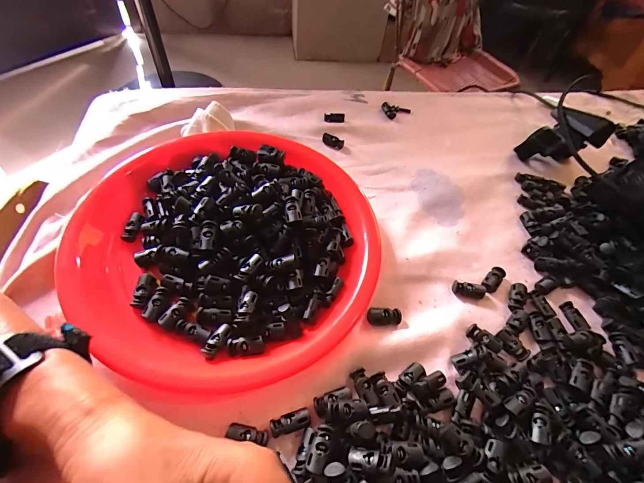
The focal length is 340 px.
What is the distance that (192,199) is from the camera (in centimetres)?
30.4

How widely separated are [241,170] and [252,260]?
4.13 inches

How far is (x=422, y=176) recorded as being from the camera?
39.9cm

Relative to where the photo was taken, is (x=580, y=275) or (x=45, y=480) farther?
(x=580, y=275)

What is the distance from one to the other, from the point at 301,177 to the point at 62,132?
1.285m

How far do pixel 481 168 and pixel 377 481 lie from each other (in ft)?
1.198

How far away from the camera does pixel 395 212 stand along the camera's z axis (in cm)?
36.4

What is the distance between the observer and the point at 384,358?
26.5 cm

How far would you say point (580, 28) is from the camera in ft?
4.865

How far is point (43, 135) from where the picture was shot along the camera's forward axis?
120.4 centimetres

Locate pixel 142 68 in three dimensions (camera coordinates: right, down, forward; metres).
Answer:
(-0.850, -0.823, 1.613)

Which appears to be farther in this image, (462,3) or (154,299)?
(462,3)

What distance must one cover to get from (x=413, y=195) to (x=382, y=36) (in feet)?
4.454

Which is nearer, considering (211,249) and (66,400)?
(66,400)

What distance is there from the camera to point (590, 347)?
274mm

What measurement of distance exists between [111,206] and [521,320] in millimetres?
378

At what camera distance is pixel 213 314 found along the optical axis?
268 mm

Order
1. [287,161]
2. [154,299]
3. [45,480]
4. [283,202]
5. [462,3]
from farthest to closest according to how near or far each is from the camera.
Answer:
[462,3] → [287,161] → [283,202] → [154,299] → [45,480]

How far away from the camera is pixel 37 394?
169mm

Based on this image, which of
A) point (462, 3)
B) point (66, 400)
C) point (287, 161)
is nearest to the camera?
point (66, 400)

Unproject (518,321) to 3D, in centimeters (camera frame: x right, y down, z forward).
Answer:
(16.7, 6.8, 28.9)

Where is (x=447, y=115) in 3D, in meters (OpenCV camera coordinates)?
(0.182, -0.182, 0.493)

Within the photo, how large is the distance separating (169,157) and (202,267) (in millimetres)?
130
